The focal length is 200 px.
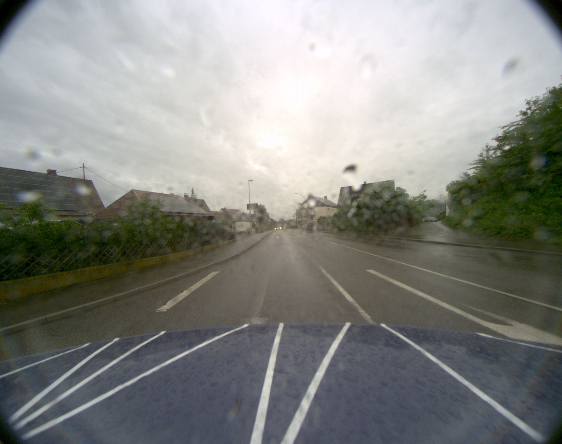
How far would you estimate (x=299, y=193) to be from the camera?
53.3 m

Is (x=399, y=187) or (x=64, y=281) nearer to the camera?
(x=64, y=281)

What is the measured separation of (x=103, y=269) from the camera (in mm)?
6193

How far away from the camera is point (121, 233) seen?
6.74m

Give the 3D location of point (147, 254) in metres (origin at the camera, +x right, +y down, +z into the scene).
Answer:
(-5.00, 1.13, 7.30)

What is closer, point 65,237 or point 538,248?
point 65,237

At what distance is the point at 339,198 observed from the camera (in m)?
40.5

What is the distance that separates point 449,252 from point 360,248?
166 inches

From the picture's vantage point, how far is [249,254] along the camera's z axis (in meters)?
11.0

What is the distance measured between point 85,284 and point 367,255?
10407 millimetres

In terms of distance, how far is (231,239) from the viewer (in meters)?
16.4

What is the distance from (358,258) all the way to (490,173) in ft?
49.0

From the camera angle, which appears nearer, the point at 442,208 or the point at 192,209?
the point at 192,209

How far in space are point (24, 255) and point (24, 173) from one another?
26.6 meters

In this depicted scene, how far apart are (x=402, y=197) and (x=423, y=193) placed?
2570cm

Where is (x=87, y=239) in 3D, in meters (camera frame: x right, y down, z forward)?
(-5.77, 0.44, 5.85)

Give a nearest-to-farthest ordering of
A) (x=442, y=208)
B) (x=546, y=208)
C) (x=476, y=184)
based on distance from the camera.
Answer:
(x=546, y=208) → (x=476, y=184) → (x=442, y=208)

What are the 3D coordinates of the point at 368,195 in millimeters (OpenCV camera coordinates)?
(9252, -3096, 21116)

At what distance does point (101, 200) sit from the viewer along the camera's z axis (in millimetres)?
24856

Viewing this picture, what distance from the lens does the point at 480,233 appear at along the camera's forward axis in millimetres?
13264

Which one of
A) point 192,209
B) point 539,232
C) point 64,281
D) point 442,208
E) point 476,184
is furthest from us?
point 442,208

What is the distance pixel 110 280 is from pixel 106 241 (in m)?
1.22

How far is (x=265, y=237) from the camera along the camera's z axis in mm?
24137
